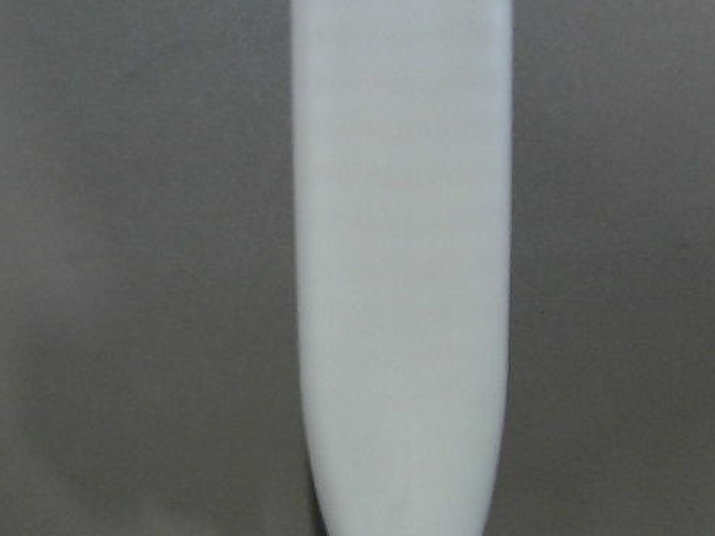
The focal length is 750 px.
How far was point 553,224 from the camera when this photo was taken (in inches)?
7.63

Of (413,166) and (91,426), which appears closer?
(413,166)

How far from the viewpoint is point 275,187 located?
0.19 m

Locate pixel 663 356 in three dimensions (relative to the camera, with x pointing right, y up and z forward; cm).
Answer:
(8.0, -2.3, 19.5)

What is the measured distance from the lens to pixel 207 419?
19.5 cm

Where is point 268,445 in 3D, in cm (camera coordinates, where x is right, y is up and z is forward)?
(-2.3, -4.7, 19.5)

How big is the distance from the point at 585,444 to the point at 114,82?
0.503ft

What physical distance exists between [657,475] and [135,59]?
0.17 metres

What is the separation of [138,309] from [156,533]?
59 millimetres

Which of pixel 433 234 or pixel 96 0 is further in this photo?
pixel 96 0

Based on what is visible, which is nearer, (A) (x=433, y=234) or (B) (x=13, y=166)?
(A) (x=433, y=234)

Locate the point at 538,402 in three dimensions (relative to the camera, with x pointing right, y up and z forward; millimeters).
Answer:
(47, -35, 195)

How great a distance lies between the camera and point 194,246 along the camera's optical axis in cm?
19.4

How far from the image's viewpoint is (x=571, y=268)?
0.19m

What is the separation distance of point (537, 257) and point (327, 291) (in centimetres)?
6.2

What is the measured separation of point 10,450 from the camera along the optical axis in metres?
0.20

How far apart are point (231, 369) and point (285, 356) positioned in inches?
0.56

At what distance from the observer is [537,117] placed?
193 millimetres

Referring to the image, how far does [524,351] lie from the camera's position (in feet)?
0.64

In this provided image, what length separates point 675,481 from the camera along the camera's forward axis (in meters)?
0.20

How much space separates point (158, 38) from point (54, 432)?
10.5 centimetres
